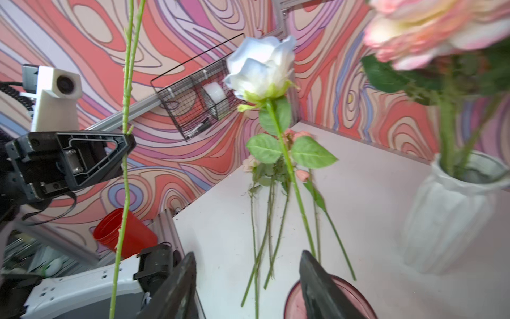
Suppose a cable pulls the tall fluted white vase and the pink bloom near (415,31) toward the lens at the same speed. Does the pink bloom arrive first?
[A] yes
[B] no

[A] yes

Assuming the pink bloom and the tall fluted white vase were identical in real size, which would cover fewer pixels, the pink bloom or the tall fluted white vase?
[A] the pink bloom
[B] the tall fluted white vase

[B] the tall fluted white vase

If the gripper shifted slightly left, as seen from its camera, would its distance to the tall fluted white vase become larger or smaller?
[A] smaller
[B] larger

[B] larger

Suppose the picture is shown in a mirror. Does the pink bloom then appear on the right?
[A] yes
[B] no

[B] no

